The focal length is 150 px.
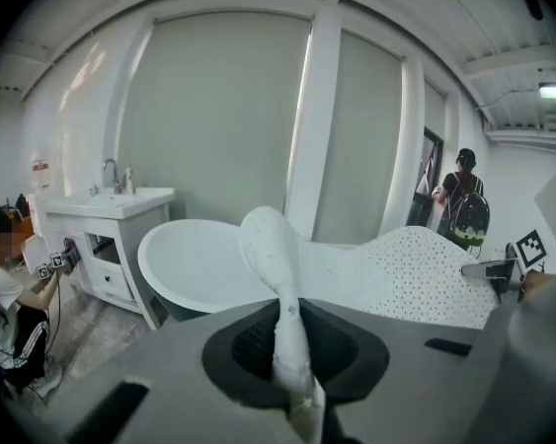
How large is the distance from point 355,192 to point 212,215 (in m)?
1.23

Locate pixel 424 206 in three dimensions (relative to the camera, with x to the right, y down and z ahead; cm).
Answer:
(192.0, -22.1, 145.0)

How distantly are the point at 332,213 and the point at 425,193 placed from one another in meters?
1.46

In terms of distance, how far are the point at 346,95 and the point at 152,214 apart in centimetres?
166.7

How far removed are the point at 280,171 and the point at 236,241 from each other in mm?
604

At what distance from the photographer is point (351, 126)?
3.427 feet

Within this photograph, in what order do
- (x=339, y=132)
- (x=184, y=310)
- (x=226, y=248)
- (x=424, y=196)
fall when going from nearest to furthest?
(x=184, y=310) → (x=226, y=248) → (x=339, y=132) → (x=424, y=196)

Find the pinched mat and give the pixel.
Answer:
(287, 321)

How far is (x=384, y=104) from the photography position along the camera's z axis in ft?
3.21

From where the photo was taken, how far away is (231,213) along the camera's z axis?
116.2cm

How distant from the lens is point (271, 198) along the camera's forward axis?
115.1cm

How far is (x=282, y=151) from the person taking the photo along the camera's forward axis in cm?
105.7

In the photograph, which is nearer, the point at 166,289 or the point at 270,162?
the point at 166,289

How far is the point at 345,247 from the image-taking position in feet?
4.30

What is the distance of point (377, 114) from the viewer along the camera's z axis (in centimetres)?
101.4

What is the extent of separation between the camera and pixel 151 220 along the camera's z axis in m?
0.75

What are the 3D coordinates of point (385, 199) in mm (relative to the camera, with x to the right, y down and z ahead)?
(1065, -230, 1263)
